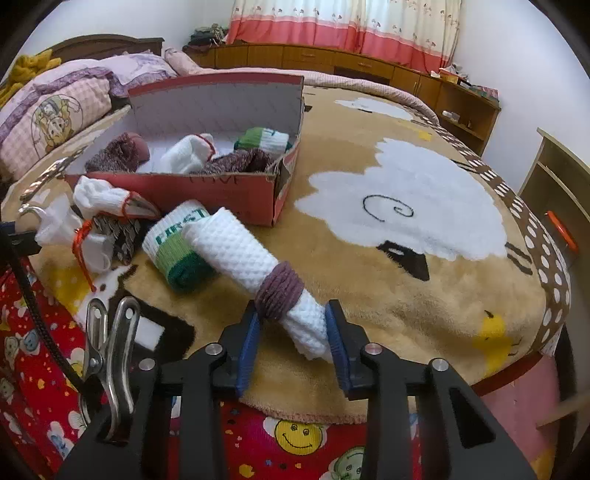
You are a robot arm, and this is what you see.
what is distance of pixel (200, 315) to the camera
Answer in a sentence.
The camera sees pixel (200, 315) at a depth of 133 millimetres.

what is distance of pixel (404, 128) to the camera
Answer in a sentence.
The camera sees pixel (404, 128) at a depth of 473 millimetres.

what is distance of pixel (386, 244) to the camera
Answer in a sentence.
The camera sees pixel (386, 244) at a depth of 175 millimetres.

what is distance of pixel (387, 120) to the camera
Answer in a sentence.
The camera sees pixel (387, 120) at a depth of 500 millimetres.

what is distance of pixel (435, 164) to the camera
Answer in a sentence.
The camera sees pixel (435, 164) at a depth of 314 millimetres.

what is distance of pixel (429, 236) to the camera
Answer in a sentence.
The camera sees pixel (429, 236) at a depth of 189 millimetres.

